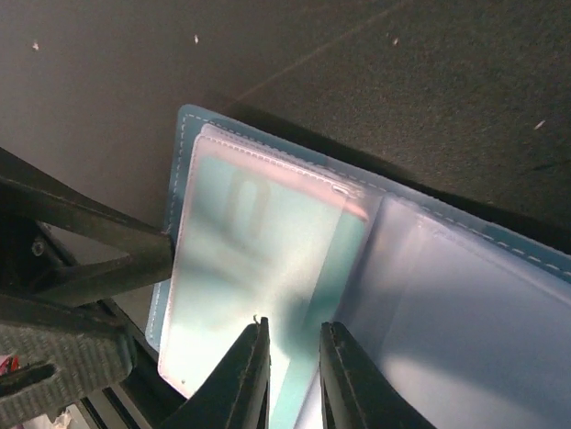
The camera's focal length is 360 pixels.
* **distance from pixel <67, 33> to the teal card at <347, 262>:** 8.0 inches
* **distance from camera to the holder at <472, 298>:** 3.0 inches
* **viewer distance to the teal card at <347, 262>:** 3.6 inches
